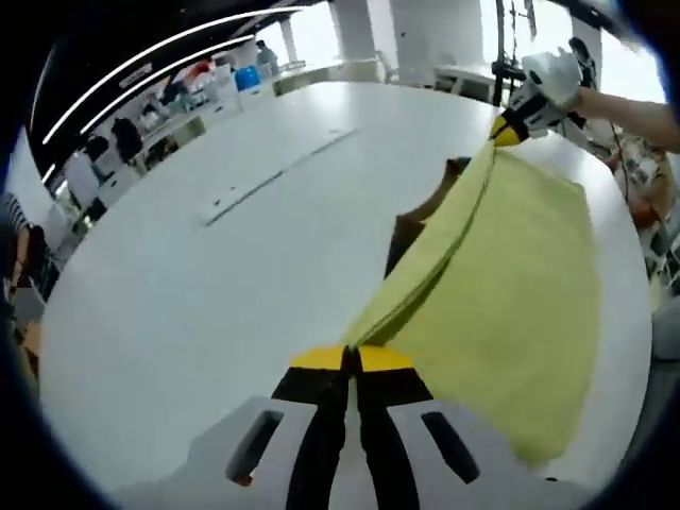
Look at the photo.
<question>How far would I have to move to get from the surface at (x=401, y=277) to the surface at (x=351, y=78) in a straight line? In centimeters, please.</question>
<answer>310.9</answer>
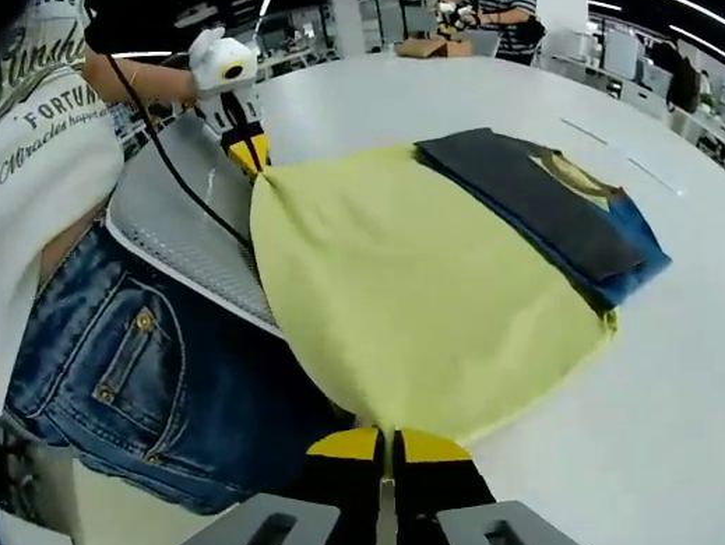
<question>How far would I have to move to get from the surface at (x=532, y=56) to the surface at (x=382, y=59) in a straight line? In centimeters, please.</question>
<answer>84.1</answer>
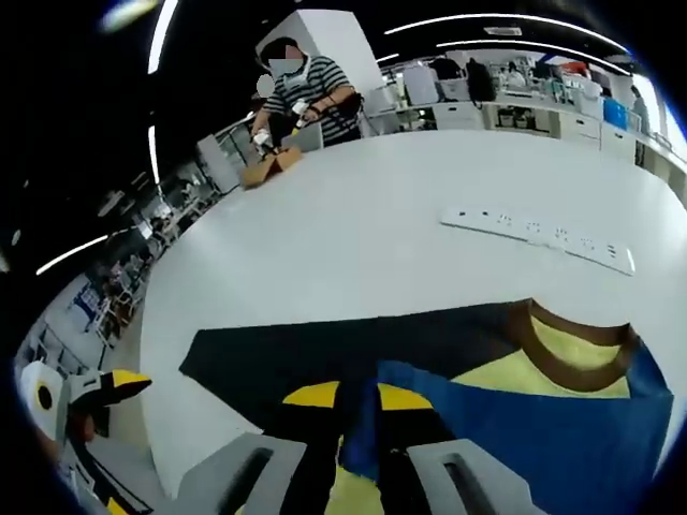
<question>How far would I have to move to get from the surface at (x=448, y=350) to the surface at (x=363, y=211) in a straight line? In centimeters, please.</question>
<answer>28.8</answer>
